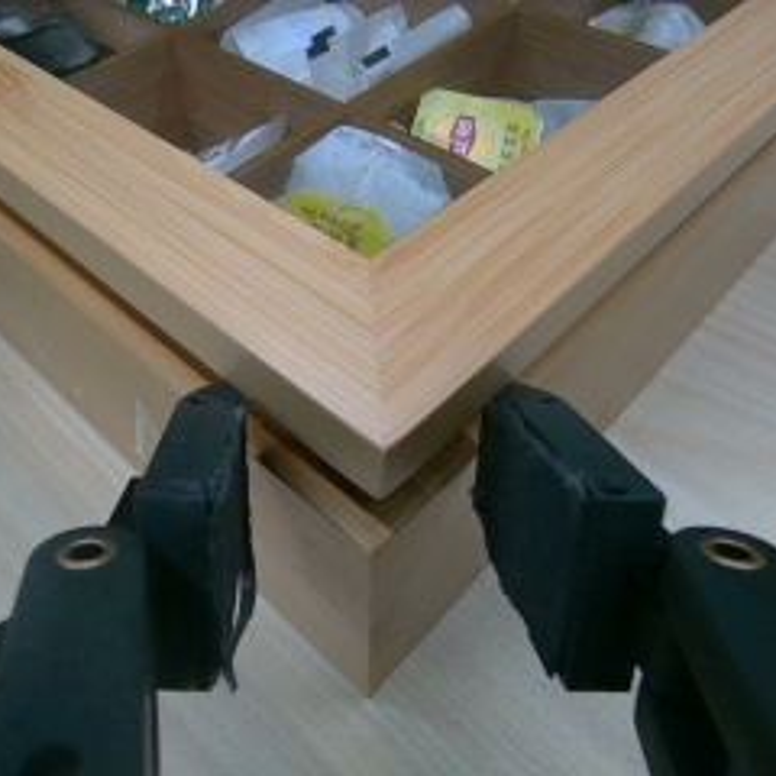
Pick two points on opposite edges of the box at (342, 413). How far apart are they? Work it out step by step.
Actual size ≈ 12.9 cm
Edge pixels: (342, 105), (342, 670)
Apparent size = 670 - 105 = 565 px
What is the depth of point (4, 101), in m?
0.132
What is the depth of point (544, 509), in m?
0.077
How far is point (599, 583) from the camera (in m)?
0.072
